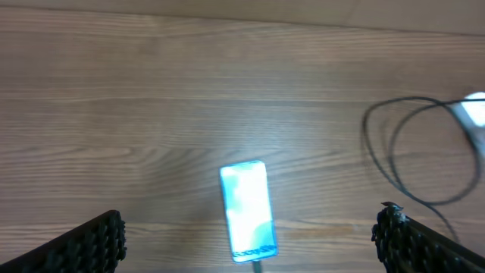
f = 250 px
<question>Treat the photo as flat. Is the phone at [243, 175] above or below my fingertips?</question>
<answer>In the photo, the phone at [243, 175] is above the fingertips.</answer>
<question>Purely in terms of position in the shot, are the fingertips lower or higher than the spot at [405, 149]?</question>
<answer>The fingertips are lower in the shot.</answer>
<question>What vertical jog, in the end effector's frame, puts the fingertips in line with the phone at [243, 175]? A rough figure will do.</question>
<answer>Go 7 in down.</answer>
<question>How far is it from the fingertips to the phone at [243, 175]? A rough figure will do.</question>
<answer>Something like 13 in.</answer>
